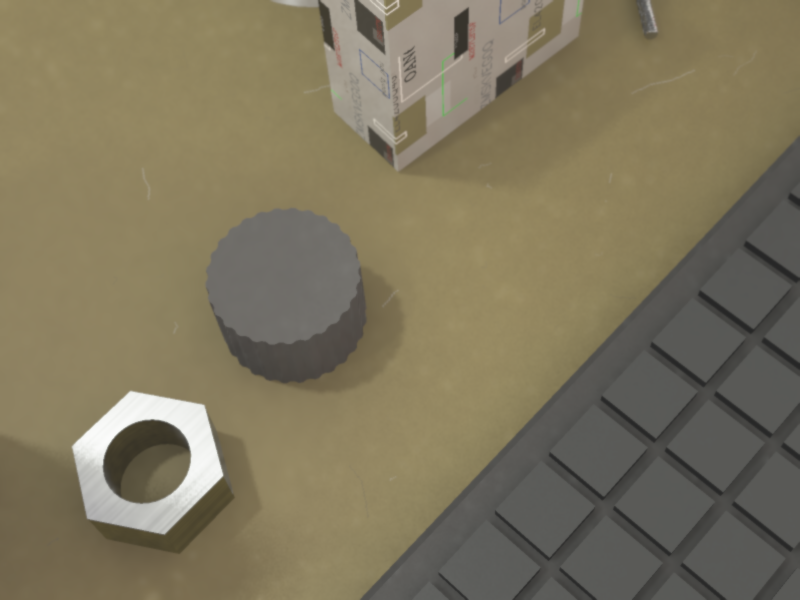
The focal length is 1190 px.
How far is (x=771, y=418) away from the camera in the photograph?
0.903 feet

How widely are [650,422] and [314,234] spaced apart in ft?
0.307

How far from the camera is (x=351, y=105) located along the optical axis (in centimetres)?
32.6

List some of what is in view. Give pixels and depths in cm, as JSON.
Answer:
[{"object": "nut", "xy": [138, 435], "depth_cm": 28.8}]

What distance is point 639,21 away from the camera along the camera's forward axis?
0.352 meters

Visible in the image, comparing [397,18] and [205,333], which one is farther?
[205,333]

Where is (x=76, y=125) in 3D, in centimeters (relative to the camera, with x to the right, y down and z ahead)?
(-9.3, -5.0, 34.2)

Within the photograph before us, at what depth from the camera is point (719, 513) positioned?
0.881 feet

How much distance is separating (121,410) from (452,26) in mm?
124

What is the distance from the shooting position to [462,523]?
0.270 metres

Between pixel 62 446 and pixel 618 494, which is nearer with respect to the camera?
pixel 618 494

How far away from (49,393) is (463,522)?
113mm

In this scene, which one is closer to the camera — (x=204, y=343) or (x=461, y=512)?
(x=461, y=512)

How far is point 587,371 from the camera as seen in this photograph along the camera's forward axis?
28.6cm

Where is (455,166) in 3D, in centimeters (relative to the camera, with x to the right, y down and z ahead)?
(1.5, -3.7, 33.1)

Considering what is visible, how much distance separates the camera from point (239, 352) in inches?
11.70

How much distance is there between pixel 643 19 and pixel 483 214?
0.261ft

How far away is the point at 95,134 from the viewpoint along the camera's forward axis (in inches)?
13.42
